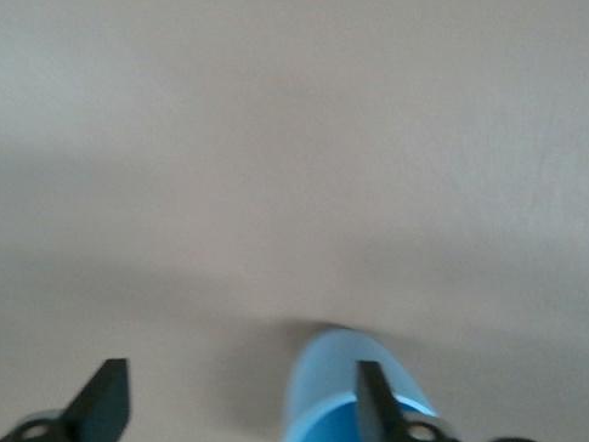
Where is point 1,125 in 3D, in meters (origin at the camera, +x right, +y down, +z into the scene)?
(-0.179, -0.058, 0.276)

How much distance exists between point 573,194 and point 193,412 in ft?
0.889

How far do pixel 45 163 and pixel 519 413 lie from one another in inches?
13.17

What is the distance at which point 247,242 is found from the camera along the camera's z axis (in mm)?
288

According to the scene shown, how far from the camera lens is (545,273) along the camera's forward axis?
0.295 metres

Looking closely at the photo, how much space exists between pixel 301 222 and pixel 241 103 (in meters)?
0.080

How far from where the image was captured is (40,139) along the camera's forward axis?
0.278 meters

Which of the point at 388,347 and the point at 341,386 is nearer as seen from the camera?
the point at 341,386

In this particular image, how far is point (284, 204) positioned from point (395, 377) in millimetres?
117

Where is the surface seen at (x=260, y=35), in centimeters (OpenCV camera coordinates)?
(-2.0, -10.9, 27.5)

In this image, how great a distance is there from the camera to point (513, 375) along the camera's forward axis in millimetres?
301

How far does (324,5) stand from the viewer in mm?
274

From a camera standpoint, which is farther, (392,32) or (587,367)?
(587,367)

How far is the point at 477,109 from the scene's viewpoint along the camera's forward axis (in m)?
0.283

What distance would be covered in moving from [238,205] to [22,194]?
134 mm

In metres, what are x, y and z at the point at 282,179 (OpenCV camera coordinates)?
(-0.008, -0.025, 0.284)

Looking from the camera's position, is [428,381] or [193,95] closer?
[193,95]

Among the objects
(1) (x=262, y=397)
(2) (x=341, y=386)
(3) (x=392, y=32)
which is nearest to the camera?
(2) (x=341, y=386)

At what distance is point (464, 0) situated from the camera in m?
0.276

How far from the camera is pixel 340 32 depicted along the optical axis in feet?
0.907

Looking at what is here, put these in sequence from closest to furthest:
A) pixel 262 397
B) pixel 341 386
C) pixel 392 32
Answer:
pixel 341 386
pixel 392 32
pixel 262 397

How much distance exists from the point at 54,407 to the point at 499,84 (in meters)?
0.342

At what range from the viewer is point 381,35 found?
0.909ft
